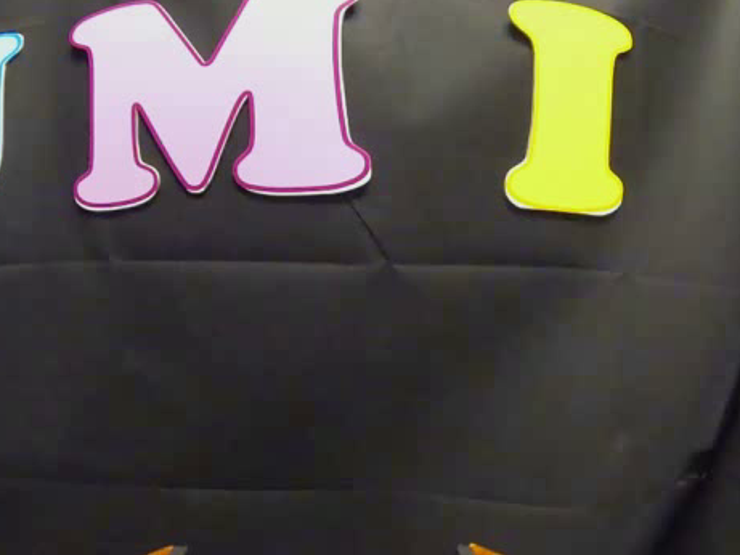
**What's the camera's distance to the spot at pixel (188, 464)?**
Depth: 628 mm.

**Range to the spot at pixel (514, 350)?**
The camera is 622 mm from the spot at pixel (514, 350).

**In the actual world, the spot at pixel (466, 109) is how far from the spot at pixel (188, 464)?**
Estimated: 621 mm.

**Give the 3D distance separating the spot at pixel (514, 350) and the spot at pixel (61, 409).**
It comes to 607 mm.

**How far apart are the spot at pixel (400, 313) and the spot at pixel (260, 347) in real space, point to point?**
They're about 171 mm apart.

